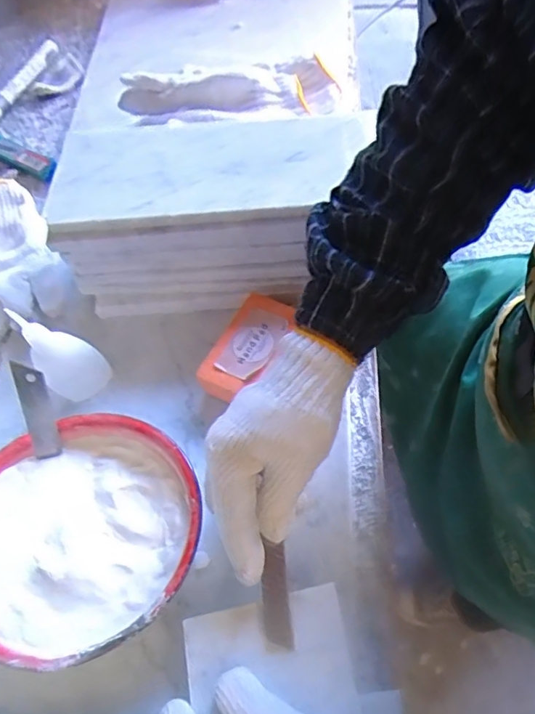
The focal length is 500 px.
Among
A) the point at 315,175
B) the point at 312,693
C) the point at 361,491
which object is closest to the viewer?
the point at 312,693

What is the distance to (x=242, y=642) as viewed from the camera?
30.6cm

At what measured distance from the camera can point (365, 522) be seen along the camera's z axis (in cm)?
36.8

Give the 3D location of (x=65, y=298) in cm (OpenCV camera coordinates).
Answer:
(-16.8, -4.2, 52.1)

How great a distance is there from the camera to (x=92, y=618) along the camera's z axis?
329 mm

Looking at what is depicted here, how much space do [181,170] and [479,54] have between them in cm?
24.9

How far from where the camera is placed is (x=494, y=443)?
0.347 meters

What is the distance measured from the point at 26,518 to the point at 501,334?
0.357m

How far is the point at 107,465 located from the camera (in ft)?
1.300

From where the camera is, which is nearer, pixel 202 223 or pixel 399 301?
pixel 399 301

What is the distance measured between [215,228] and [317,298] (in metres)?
0.150

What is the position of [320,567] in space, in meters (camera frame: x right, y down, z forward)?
(0.041, 0.158, 0.352)

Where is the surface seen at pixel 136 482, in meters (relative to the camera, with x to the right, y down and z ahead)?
(-0.089, 0.097, 0.385)

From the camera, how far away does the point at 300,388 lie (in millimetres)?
304

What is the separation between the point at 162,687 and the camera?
1.072 ft

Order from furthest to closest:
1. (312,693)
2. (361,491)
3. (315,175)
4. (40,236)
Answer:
(40,236), (315,175), (361,491), (312,693)

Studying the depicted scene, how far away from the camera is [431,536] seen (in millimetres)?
536

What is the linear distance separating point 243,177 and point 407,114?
0.557 feet

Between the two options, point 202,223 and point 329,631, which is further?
point 202,223

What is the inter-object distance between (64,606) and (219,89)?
488 mm

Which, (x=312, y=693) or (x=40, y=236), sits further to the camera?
(x=40, y=236)

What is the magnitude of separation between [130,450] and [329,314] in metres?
0.190

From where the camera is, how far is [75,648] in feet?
1.035
